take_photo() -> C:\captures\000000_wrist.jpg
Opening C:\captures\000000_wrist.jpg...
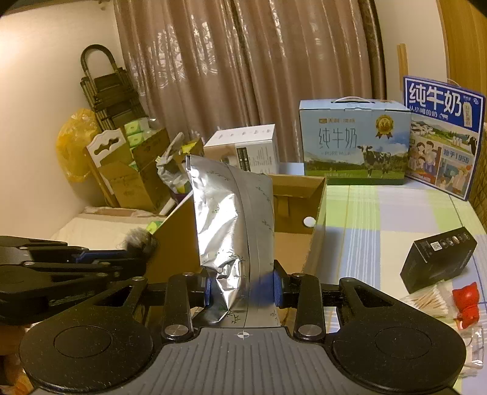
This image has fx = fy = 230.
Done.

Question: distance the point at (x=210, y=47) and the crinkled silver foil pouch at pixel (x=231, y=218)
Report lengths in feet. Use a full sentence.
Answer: The real-world distance between the point at (x=210, y=47) and the crinkled silver foil pouch at pixel (x=231, y=218) is approximately 5.1 ft.

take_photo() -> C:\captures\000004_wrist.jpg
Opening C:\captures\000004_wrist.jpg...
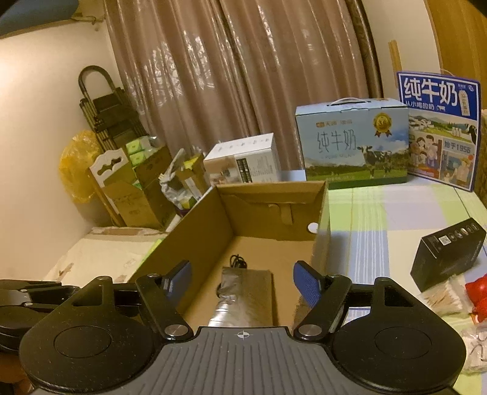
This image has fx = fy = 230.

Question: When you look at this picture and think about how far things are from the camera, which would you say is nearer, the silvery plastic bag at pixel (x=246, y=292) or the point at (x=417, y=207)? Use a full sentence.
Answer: In this photo, of the silvery plastic bag at pixel (x=246, y=292) and the point at (x=417, y=207), the one closer to the camera is the silvery plastic bag at pixel (x=246, y=292).

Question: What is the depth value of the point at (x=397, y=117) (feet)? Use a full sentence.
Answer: The z-distance from the camera to the point at (x=397, y=117) is 1.3 ft.

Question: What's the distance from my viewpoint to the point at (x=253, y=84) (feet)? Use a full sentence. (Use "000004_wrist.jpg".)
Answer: The estimated depth of the point at (x=253, y=84) from the camera is 4.1 ft.

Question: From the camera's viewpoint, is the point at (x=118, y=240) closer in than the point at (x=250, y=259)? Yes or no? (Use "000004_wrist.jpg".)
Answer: No

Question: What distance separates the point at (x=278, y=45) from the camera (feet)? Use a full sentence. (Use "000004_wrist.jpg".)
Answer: Relative to the camera, the point at (x=278, y=45) sits at a depth of 3.6 ft.

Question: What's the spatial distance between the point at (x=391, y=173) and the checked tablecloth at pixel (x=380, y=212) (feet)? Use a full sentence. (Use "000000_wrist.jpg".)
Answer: The point at (x=391, y=173) and the checked tablecloth at pixel (x=380, y=212) are 0.4 ft apart.

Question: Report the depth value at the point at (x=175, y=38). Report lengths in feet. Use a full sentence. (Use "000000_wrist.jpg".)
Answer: Measured from the camera, the point at (x=175, y=38) is 4.0 ft away.

